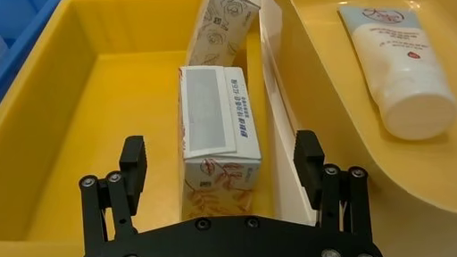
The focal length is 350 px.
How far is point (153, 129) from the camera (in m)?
0.284
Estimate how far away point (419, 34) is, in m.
0.297
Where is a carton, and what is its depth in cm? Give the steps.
Pixel: (220, 146)
Edges: (182, 143), (257, 141)
Apparent size = √((257 - 182)² + (143 - 141)²) = 75 px
Actual size ≈ 3.2 cm
Distance = focal length · actual size / apparent size = 350 · 3.2 / 75 = 14.9 cm
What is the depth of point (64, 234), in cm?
23.2
